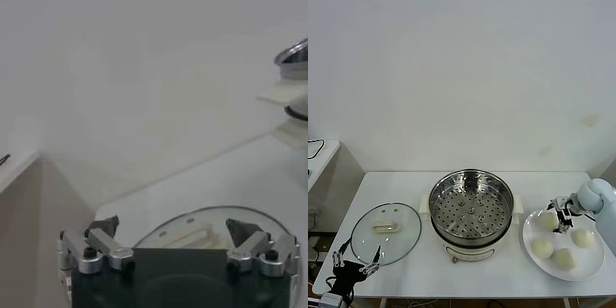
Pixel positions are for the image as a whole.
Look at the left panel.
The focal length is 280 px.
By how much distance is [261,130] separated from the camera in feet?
2.27

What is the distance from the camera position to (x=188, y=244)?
36.7cm

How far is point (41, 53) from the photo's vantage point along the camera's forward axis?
24.32 inches

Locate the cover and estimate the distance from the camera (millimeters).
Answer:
(212, 216), 474 millimeters

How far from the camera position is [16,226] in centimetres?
74.0

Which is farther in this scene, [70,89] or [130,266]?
[70,89]

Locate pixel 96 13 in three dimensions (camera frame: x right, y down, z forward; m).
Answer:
(-0.125, -0.302, 0.596)

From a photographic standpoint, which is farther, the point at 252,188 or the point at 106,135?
the point at 106,135

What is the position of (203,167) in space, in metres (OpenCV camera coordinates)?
(0.121, 0.032, 0.676)

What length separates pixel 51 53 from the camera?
61.8 cm

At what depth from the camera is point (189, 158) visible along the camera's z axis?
704 millimetres

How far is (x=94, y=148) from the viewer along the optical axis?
68.8 centimetres

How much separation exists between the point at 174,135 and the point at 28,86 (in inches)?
14.11

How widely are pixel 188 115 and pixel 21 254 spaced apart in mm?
590

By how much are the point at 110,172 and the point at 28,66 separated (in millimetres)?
307

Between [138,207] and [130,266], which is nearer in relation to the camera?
[130,266]

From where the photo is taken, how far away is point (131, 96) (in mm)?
653

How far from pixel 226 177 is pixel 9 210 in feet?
1.83
